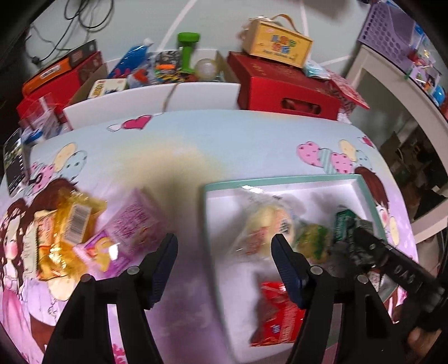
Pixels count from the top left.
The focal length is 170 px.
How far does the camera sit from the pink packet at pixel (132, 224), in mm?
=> Approx. 152 millimeters
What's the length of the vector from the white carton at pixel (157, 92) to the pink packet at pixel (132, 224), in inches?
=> Approx. 10.5 inches
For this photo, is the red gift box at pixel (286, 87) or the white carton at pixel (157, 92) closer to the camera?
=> The white carton
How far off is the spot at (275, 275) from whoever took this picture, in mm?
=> Approx. 178 millimeters
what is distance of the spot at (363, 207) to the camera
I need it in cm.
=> Approx. 24.4 centimeters
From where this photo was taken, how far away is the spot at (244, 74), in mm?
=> Approx. 366 millimeters
